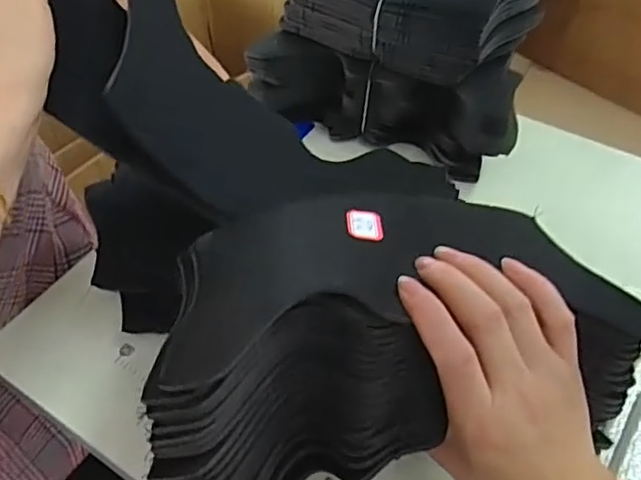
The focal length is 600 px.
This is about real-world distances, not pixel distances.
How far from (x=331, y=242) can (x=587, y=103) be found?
1850 mm

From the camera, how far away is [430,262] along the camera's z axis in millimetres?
323

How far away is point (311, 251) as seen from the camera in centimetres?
33.2

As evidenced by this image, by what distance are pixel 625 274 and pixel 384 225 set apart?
30.3 cm

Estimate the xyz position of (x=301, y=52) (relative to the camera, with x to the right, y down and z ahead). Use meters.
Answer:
(-0.020, -0.186, 0.612)

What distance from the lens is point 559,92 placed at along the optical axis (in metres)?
1.980

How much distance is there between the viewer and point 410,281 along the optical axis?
0.299 metres

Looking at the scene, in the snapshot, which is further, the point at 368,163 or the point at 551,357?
the point at 368,163

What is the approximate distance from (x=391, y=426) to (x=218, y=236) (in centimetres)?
14.4

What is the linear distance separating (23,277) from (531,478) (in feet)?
1.373

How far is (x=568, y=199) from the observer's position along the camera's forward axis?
1.984 feet

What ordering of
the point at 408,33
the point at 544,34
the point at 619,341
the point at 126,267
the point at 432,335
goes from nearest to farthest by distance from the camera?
1. the point at 432,335
2. the point at 619,341
3. the point at 126,267
4. the point at 408,33
5. the point at 544,34

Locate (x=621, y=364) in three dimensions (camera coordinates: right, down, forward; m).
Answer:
(0.160, 0.067, 0.327)

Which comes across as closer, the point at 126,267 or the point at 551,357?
the point at 551,357

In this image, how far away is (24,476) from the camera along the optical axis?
0.593 m

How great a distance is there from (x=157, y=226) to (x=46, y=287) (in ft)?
0.469

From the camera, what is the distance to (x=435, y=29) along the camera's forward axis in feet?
1.755

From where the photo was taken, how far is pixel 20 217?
1.506ft

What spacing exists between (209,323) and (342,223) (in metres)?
0.101

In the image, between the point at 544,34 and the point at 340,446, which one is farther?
the point at 544,34

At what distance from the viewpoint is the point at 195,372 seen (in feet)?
0.873

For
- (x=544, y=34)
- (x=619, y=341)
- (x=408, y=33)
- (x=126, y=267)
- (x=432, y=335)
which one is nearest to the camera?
(x=432, y=335)

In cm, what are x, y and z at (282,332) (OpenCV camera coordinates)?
(-1.9, 4.6, 29.8)
